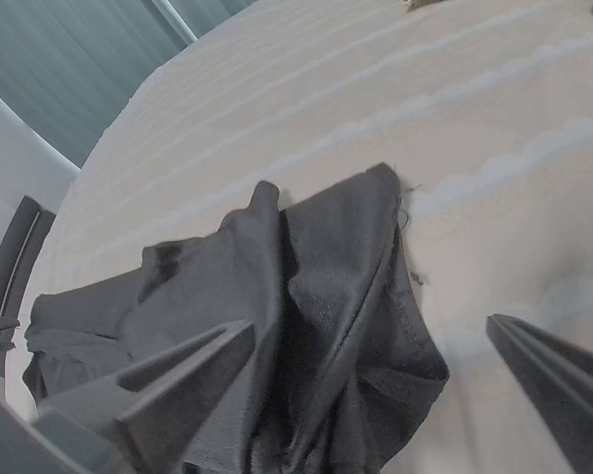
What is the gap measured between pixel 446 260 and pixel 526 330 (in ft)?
0.188

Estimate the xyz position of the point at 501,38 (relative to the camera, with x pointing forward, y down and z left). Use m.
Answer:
(0.146, -0.167, -0.169)

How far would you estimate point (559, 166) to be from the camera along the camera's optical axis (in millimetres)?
95

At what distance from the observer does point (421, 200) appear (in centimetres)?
13.8

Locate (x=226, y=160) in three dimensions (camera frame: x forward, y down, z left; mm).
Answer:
(275, -76, 74)

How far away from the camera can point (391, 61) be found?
0.682 feet

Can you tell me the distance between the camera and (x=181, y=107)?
47.8cm

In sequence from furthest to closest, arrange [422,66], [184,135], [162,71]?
[162,71] → [184,135] → [422,66]

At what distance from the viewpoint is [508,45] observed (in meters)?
0.140

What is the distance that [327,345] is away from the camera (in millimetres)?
116

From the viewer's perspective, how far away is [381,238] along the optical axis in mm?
126

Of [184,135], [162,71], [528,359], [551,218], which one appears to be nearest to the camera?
[528,359]

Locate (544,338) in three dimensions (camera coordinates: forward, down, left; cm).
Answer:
(5.7, 3.4, -6.9)

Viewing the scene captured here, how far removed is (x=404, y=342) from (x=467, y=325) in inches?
1.14

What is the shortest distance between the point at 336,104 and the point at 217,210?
0.461 feet

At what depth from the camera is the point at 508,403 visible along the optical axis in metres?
0.080

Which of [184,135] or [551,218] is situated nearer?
[551,218]

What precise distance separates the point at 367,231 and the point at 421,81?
0.473 ft

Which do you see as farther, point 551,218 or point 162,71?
point 162,71

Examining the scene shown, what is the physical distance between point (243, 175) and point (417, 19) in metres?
0.259

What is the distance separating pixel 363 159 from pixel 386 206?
5.7cm

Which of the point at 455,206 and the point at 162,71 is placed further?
the point at 162,71

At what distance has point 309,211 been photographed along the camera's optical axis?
0.152 m
